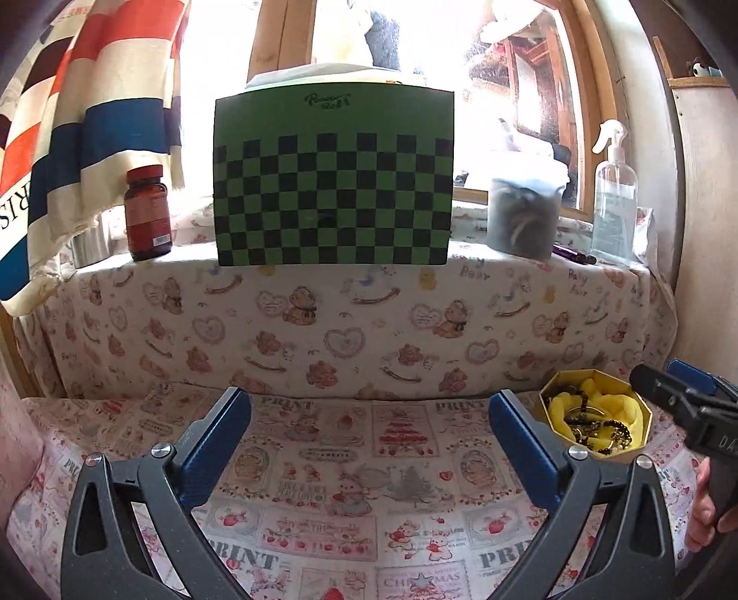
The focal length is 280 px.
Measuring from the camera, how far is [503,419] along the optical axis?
0.09 metres

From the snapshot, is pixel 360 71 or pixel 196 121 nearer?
pixel 360 71

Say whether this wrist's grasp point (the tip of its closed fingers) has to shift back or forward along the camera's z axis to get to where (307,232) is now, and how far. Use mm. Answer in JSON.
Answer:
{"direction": "forward", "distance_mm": 57}

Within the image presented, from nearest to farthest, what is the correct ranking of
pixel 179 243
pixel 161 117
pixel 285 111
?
pixel 285 111 → pixel 161 117 → pixel 179 243

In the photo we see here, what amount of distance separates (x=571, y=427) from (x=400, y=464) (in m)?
0.16

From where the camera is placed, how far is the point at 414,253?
0.20 metres

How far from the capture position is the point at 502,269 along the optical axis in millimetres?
229

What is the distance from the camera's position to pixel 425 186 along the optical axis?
0.18 metres

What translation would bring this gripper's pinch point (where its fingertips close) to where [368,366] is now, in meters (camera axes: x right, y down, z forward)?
(0.001, 0.019, 0.131)

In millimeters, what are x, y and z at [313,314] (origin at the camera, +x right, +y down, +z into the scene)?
(-46, 5, 238)

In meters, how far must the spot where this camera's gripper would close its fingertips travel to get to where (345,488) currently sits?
0.10

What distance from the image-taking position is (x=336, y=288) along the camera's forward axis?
22.9cm

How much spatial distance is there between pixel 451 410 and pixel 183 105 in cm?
45.5

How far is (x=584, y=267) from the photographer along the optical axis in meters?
0.24

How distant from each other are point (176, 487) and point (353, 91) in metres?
0.22

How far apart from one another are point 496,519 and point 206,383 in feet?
0.98

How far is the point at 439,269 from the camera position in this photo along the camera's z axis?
226 mm

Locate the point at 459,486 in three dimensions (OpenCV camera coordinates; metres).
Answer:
(0.068, 0.131, 0.171)

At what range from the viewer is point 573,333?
0.26m

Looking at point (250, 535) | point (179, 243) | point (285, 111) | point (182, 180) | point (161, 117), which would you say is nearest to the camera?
point (250, 535)

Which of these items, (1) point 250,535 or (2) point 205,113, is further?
(2) point 205,113

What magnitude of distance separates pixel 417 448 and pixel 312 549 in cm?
11.8

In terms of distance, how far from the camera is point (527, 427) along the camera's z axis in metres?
0.08

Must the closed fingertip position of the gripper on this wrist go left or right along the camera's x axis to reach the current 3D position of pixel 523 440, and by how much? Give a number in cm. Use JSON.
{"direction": "right", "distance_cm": 5.1}

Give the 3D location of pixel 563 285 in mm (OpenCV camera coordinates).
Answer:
(197, -23, 235)

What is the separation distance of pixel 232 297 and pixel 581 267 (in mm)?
345

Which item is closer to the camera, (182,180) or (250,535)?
(250,535)
